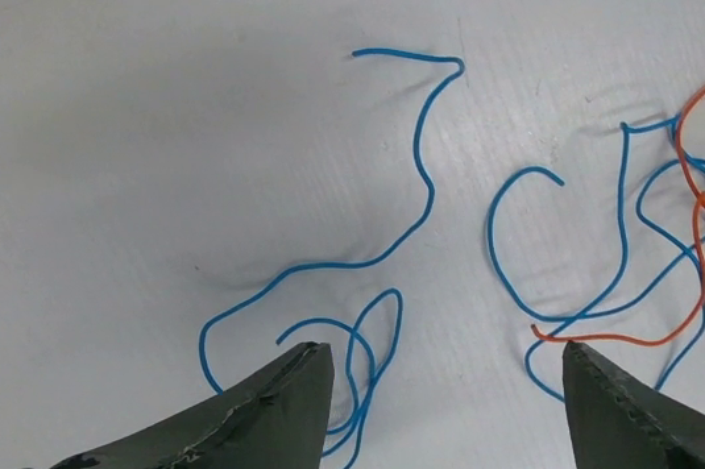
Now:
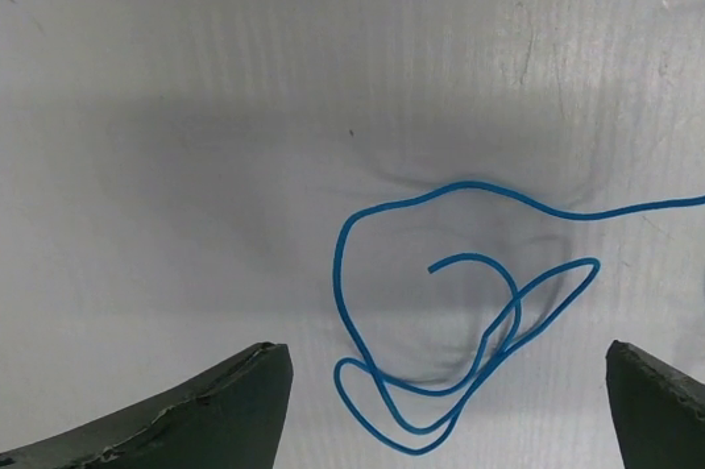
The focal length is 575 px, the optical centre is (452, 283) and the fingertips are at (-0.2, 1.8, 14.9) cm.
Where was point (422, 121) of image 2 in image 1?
[239, 241]
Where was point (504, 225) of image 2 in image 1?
[329, 289]
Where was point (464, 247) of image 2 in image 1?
[302, 316]
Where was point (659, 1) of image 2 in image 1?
[362, 106]
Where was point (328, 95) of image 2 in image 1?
[168, 247]
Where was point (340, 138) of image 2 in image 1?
[189, 273]
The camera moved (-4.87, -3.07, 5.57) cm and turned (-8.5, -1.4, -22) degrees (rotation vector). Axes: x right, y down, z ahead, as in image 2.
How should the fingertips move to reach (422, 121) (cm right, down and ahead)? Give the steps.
In image 1: (239, 241)
Lens distortion: small
Without the rotation = (239, 241) rotated by (8.5, 1.4, 22) degrees = (296, 80)
Shift in x = 296 − 422 = -126 px
Pixels from centre = 296 − 452 = -156 px
Depth = (focal length × move right − pixels from centre × move ahead) ÷ shift = (575 × (-4.87) − (-156) × 5.57) ÷ (-126) = (-2800.25 − (-868.92)) ÷ (-126) = -1931.33 ÷ (-126) = 15.3 cm
Right of the camera = (x − centre x) × depth ÷ focal length = (422 − 452) × 15.3 ÷ 575 = -0.8 cm
Down from the camera = (y − centre y) × depth ÷ focal length = (121 − 283) × 15.3 ÷ 575 = -4.3 cm
From the fingertips = (right, down, depth) − fingertips = (-0.8, -4.3, 15.3) − (-0.2, 1.8, 14.9) = (-0.6, -6.1, 0.4) cm
Between the fingers? no
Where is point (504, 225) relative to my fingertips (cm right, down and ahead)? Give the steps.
In image 1: (329, 289)
Lens distortion: small
Without the rotation = (329, 289) rotated by (8.5, 1.4, 22) degrees = (365, 161)
Shift in x = 365 − 504 = -139 px
Pixels from centre = 365 − 452 = -87 px
Depth = (focal length × move right − pixels from centre × move ahead) ÷ shift = (575 × (-4.87) − (-87) × 5.57) ÷ (-139) = (-2800.25 − (-484.59)) ÷ (-139) = -2315.66 ÷ (-139) = 16.7 cm
Right of the camera = (x − centre x) × depth ÷ focal length = (504 − 452) × 16.7 ÷ 575 = 1.5 cm
Down from the camera = (y − centre y) × depth ÷ focal length = (225 − 283) × 16.7 ÷ 575 = -1.7 cm
From the fingertips = (right, down, depth) − fingertips = (1.5, -1.7, 16.7) − (-0.2, 1.8, 14.9) = (1.7, -3.5, 1.8) cm
Between the fingers? no
